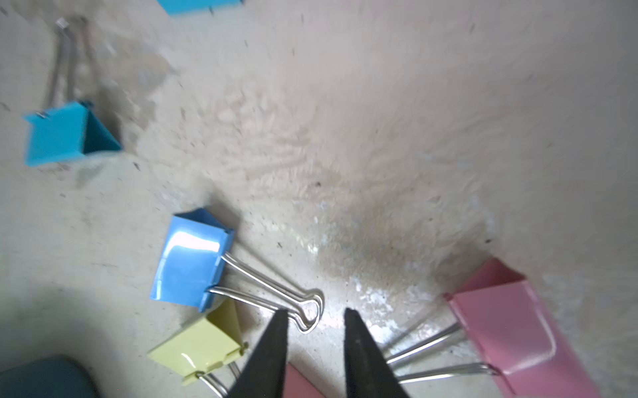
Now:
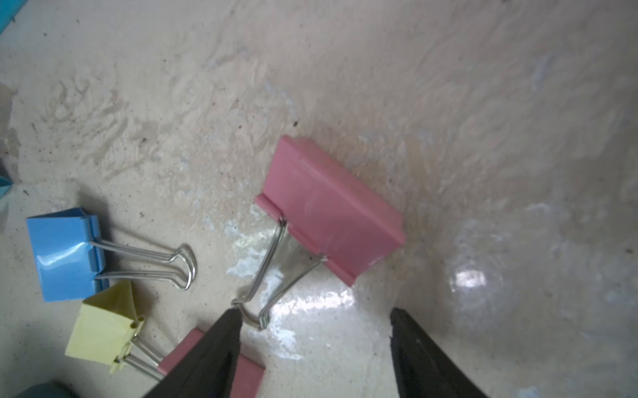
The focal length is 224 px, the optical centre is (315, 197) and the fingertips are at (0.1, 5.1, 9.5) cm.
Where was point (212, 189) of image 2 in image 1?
[374, 256]
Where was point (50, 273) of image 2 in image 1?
[171, 271]
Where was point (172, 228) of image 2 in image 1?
[311, 270]
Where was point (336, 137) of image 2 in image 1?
[522, 267]
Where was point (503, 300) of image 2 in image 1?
out of view
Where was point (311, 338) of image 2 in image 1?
out of view
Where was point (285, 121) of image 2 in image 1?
[478, 234]
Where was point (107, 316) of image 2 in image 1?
[219, 336]
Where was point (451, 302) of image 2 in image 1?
out of view
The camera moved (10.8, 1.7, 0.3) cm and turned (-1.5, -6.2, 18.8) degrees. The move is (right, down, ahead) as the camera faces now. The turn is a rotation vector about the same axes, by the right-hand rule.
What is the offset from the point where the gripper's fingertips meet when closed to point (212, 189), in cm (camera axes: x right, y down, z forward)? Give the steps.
In image 1: (374, 256)
Lens distortion: small
With the camera's turn undone = (374, 256) rotated by (1.5, 6.2, -18.8) degrees = (416, 225)
Disparity in x = 416 - 212 = 204 px
Pixels from centre = 416 - 315 = 101 px
Depth = (focal length × move right - pixels from centre × move ahead) / disparity = (224 × 10.8 - 101 × 0.3) / 204 = (2419.2 - 30.3) / 204 = 2388.9 / 204 = 11.7 cm
Right of the camera = (x - centre x) × depth / focal length = (212 - 315) × 11.7 / 224 = -5.4 cm
Down from the camera = (y - centre y) × depth / focal length = (189 - 197) × 11.7 / 224 = -0.4 cm
Offset = (right, down, depth) - fingertips = (-5.4, -0.4, 11.7) - (0.1, 5.1, 9.5) = (-5.5, -5.5, 2.2) cm
If I closed now, would that point be between the fingertips? no
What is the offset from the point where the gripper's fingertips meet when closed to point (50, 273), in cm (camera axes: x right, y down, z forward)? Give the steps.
In image 1: (171, 271)
Lens distortion: small
With the camera's turn undone = (171, 271) rotated by (1.5, 6.2, -18.8) degrees = (232, 297)
Disparity in x = 232 - 50 = 182 px
Pixels from centre = 232 - 315 = -83 px
Depth = (focal length × move right - pixels from centre × move ahead) / disparity = (224 × 10.8 - (-83) × 0.3) / 182 = (2419.2 - (-24.9)) / 182 = 2444.1 / 182 = 13.4 cm
Right of the camera ≈ -15.9 cm
Down from the camera ≈ 4.3 cm
Offset = (right, down, depth) - fingertips = (-15.9, 4.3, 13.4) - (0.1, 5.1, 9.5) = (-16.0, -0.8, 3.9) cm
If I closed now, would that point be between the fingertips? no
